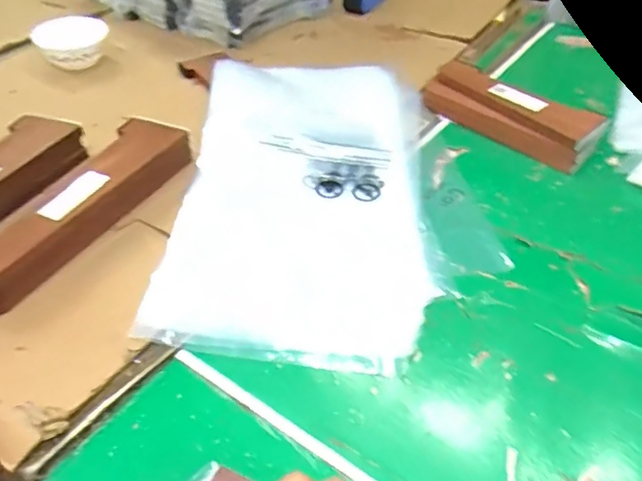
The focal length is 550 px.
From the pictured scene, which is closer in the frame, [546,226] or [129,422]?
[129,422]

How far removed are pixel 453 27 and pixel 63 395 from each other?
3.008 feet

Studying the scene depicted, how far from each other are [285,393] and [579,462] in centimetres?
23.8

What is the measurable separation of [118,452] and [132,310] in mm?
142

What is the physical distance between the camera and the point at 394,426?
447mm

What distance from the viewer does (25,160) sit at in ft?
2.101

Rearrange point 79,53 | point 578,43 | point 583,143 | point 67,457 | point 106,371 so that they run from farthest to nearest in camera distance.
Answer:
1. point 578,43
2. point 79,53
3. point 583,143
4. point 106,371
5. point 67,457

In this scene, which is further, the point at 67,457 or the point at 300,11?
the point at 300,11

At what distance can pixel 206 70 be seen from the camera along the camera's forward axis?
91.8cm

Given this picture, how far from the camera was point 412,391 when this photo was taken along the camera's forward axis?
46.7 centimetres

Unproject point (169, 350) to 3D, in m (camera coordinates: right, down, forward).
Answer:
(-0.139, 0.101, 0.501)

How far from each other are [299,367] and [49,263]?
291 mm

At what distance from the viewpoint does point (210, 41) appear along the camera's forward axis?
880mm

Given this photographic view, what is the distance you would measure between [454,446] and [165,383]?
0.819 feet

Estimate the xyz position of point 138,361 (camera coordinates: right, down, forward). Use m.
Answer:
(-0.163, 0.109, 0.489)

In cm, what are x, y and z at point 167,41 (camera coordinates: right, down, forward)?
(-25.0, -32.3, 88.6)

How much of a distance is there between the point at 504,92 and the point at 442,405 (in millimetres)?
474

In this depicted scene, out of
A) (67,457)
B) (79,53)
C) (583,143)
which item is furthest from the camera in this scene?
(79,53)

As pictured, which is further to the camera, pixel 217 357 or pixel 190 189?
pixel 190 189

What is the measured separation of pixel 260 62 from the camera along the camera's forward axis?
963 mm

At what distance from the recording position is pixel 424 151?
72.1cm

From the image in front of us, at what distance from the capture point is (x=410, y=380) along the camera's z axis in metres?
0.474

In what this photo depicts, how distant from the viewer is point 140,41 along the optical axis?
2.810 ft
